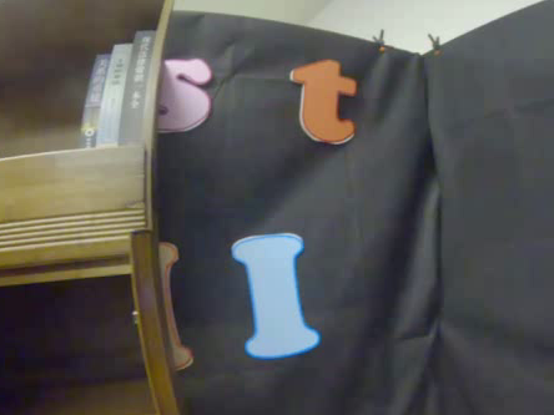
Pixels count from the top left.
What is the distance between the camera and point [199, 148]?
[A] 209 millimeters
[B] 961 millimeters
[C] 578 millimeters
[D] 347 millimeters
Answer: [B]
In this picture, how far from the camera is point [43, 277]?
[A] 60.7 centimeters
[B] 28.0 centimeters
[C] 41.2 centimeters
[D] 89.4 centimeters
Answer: [C]
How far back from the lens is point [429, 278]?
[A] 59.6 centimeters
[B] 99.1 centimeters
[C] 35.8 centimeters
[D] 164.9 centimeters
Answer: [B]
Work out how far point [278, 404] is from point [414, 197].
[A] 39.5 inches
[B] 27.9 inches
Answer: [B]
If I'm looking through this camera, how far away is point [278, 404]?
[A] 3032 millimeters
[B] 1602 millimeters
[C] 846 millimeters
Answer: [C]
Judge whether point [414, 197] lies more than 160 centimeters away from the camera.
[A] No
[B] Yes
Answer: [A]
